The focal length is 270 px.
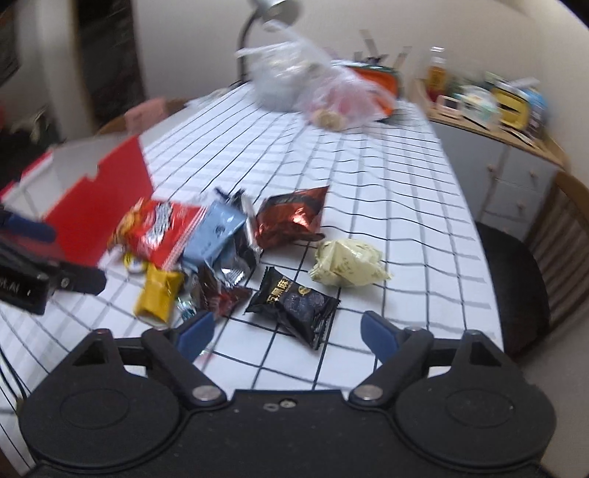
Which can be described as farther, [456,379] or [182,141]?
[182,141]

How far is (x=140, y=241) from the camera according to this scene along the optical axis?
276 mm

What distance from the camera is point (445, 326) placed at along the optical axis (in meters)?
0.232

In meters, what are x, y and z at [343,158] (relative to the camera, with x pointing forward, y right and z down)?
(0.477, 0.100, -0.167)

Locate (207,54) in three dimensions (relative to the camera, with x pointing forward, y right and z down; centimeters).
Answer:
(94.0, -35.6, -85.5)

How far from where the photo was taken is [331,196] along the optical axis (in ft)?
1.273

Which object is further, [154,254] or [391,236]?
[391,236]

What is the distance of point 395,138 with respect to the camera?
1.839 feet

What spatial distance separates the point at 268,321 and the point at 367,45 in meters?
1.044

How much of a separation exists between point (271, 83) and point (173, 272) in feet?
1.988

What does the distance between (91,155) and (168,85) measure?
3.166 feet

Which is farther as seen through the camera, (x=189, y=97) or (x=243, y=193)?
(x=189, y=97)

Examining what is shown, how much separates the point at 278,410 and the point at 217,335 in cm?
20.1

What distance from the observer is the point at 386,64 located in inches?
32.20

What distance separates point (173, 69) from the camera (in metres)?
1.009

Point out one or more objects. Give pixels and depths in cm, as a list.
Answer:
- crumpled cream wrapper (348, 266): 23.9 cm
- shiny red-brown packet (290, 217): 27.6 cm
- dark brown wrapper (220, 298): 23.8 cm
- black packet (294, 305): 22.6 cm

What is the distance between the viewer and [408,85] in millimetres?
844

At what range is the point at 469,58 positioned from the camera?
0.677 m
